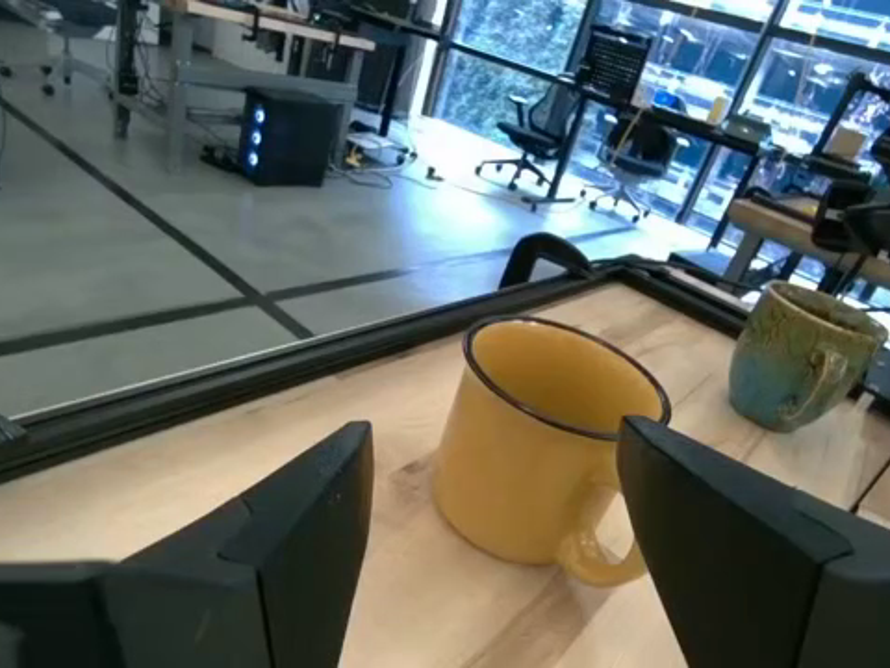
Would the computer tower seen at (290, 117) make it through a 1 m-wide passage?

Yes

